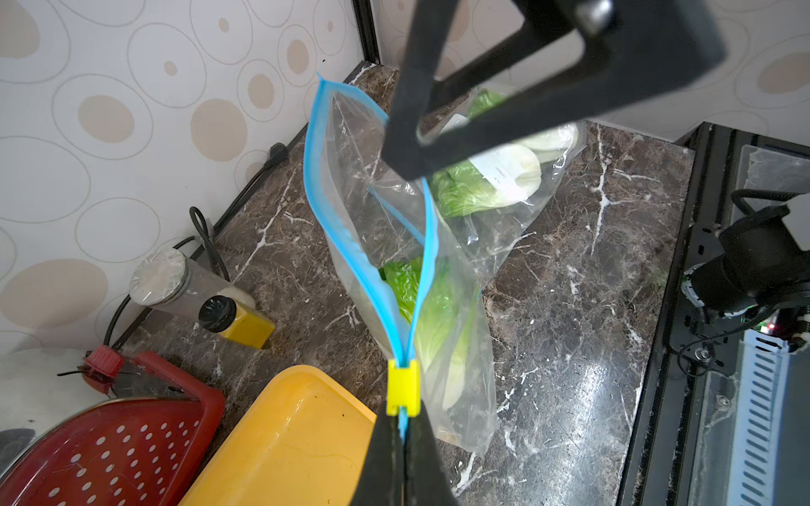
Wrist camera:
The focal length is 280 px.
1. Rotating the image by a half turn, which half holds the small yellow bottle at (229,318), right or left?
right
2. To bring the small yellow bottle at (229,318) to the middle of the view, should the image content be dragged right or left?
right
